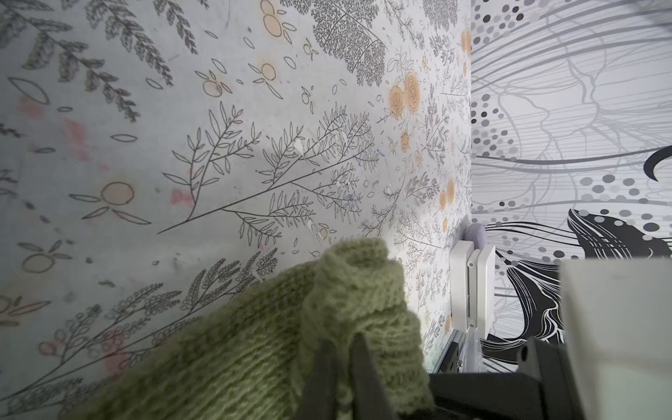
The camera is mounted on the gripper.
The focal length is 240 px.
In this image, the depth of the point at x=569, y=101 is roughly 0.430 meters.
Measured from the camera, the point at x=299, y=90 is 0.145 meters away.
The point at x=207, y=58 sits 0.106 meters from the camera.
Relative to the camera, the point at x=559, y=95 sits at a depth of 0.436 meters.
